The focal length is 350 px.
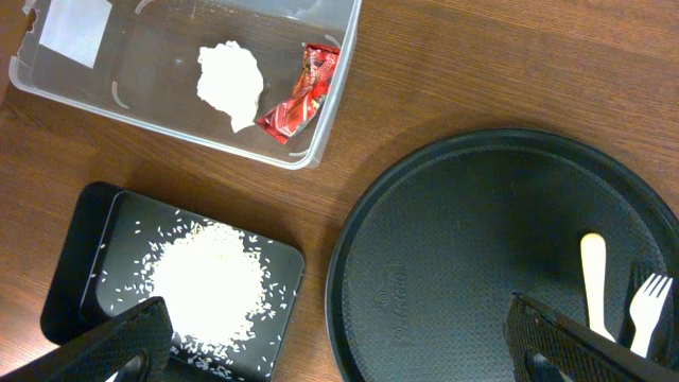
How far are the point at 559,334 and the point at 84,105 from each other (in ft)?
1.510

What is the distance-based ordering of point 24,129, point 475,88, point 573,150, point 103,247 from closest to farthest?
point 573,150 → point 475,88 → point 103,247 → point 24,129

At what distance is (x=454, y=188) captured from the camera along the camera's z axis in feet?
1.233

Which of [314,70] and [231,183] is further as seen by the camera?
[231,183]

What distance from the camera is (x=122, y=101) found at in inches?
17.04

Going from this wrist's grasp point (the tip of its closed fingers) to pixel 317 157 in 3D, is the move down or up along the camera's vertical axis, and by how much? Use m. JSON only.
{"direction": "up", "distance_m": 0.072}

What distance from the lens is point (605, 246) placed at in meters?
0.354

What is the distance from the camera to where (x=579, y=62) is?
0.373 metres

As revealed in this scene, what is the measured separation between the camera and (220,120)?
41.5 cm

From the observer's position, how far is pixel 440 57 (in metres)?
0.391

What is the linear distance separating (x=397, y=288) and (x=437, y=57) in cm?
26.3

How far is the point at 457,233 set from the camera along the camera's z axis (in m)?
0.373

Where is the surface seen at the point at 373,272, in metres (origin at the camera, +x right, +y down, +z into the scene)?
(0.036, 0.088, 0.380)

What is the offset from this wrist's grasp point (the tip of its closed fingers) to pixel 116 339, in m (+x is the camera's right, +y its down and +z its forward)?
(-0.047, -0.002, -0.023)

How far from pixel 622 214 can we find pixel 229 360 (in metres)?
0.454

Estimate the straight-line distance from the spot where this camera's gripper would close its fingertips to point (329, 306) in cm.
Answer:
28.8

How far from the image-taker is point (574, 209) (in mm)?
360

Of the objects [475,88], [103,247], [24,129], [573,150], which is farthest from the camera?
[24,129]

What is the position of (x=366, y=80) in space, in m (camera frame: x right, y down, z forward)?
(0.029, -0.130, 0.400)

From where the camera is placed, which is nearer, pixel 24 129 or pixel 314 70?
pixel 314 70

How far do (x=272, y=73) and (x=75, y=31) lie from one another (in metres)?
0.221

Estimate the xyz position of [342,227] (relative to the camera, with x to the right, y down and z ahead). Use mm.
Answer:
(1, 40, 390)

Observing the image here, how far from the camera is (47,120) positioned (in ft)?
1.466

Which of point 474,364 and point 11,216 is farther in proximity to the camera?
point 11,216

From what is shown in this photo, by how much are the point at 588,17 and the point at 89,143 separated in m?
0.612

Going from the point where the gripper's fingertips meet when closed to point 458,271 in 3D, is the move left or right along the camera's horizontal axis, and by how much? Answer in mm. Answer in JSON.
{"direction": "right", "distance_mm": 128}

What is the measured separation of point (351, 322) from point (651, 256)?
317 mm
